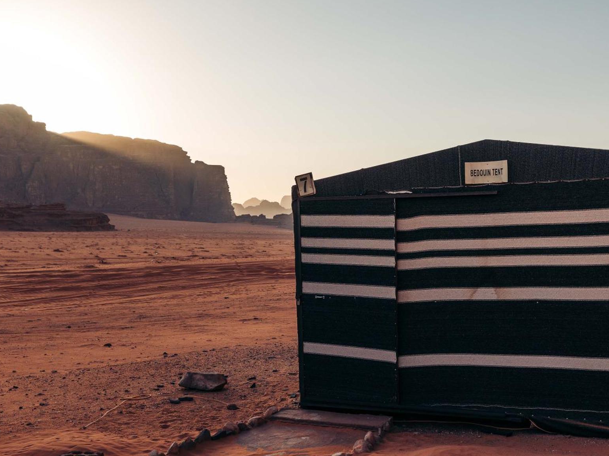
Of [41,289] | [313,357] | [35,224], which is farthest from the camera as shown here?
[35,224]

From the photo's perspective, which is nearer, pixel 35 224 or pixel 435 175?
pixel 435 175

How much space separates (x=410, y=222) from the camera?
5989mm

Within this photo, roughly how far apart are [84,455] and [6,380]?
3919 millimetres

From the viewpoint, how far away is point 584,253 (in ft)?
17.7

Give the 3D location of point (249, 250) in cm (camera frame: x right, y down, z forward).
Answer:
(-405, 166, 4233)

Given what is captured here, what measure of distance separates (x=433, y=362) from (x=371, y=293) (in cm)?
96

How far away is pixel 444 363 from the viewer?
5.84m

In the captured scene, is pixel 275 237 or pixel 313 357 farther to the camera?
pixel 275 237

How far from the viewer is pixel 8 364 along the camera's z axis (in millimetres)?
9050

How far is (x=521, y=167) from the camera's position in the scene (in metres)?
5.69

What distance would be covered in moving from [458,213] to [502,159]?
70cm

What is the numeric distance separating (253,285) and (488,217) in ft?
47.8

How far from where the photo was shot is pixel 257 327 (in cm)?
1219

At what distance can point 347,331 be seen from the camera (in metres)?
6.20

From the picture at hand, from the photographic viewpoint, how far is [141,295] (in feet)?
55.2

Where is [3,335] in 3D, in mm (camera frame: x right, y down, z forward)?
(-5901, 2116, 11257)

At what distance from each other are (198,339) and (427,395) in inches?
237

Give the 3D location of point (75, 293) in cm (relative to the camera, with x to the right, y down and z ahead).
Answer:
(-672, 193, 1685)

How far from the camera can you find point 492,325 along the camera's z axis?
566 centimetres

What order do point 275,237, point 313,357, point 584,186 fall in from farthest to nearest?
1. point 275,237
2. point 313,357
3. point 584,186

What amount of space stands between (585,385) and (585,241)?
1370 millimetres

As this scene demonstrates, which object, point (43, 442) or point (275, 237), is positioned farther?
point (275, 237)
